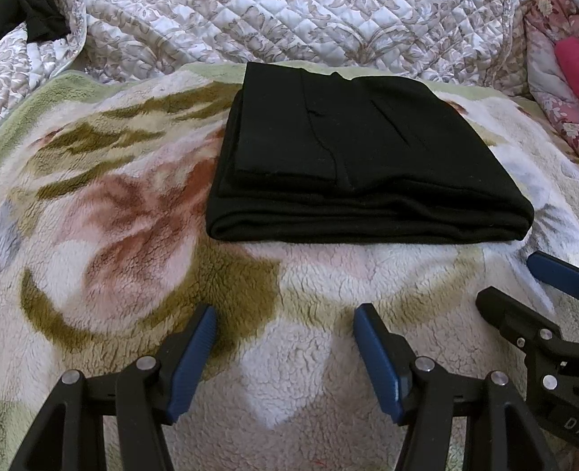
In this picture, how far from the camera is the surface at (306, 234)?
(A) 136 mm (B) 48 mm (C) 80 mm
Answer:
(A) 136 mm
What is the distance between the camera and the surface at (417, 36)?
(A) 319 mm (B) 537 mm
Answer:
(A) 319 mm
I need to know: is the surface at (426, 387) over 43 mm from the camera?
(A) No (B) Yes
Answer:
(B) Yes
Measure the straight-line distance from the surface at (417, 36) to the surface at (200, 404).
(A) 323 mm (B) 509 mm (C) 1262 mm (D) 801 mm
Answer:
(B) 509 mm
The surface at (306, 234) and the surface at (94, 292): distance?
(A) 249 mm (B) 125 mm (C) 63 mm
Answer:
(B) 125 mm
